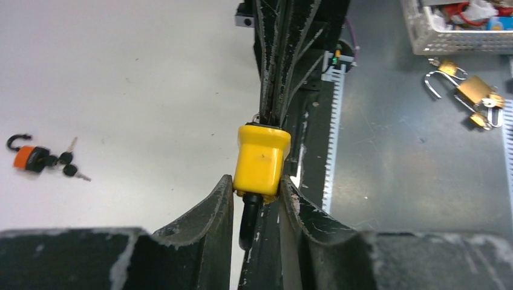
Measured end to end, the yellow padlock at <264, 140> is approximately 33 mm.
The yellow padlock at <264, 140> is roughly 23 mm across.
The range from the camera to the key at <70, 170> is 467 mm.
